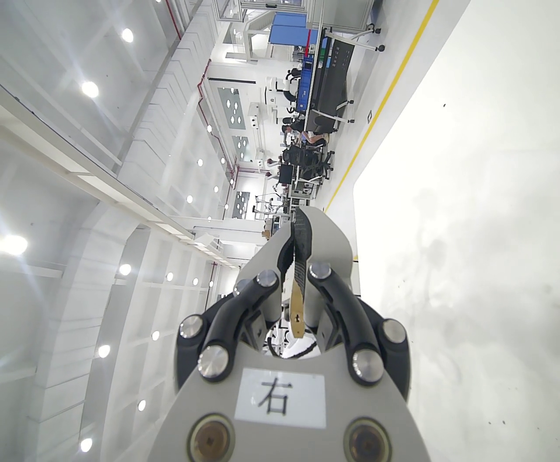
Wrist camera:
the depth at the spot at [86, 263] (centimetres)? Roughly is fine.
Approximately 271 cm.

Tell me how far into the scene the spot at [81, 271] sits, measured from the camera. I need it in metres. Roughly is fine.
Estimated at 2.65 m.

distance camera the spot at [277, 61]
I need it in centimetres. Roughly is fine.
It's 467 cm away.

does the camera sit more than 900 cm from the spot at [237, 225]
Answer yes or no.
No

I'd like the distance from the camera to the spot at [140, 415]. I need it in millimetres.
It's about 3597 mm away.

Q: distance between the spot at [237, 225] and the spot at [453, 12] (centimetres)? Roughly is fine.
Looks like 464 cm.

